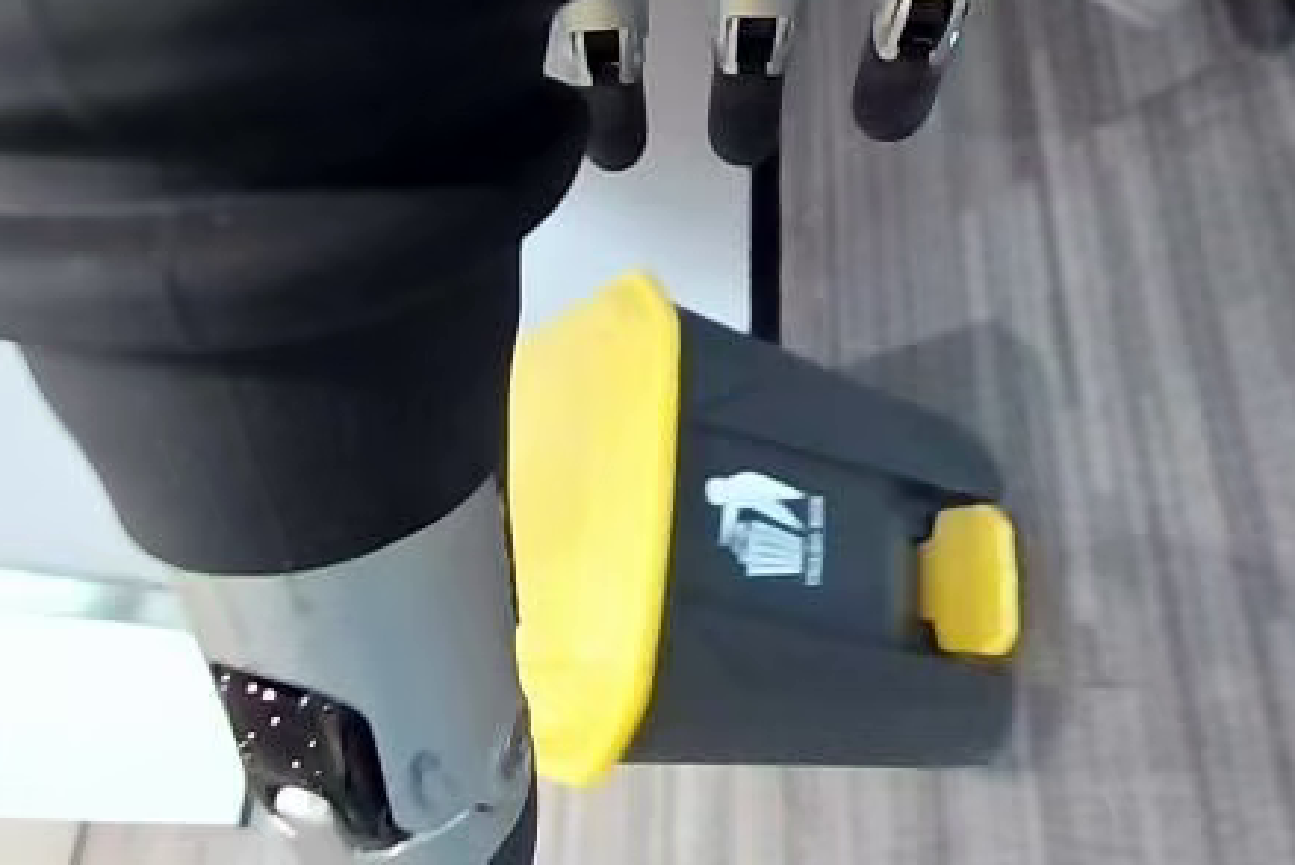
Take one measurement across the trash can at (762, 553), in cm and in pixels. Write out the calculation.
Real size ≈ 29.7 cm
Endpoints: (751, 337), (774, 758)
Apparent size = √((774 − 751)² + (758 − 337)²) = 422 px
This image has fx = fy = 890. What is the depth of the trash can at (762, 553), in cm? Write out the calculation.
Depth = focal length × real size / apparent size = 890 × 29.7 / 422 = 62.6 cm
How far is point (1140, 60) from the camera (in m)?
0.748
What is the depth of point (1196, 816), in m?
0.562
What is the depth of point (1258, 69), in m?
0.666
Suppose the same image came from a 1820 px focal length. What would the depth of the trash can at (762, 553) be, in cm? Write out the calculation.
Depth = focal length × real size / apparent size = 1820 × 29.7 / 422 = 128.1 cm
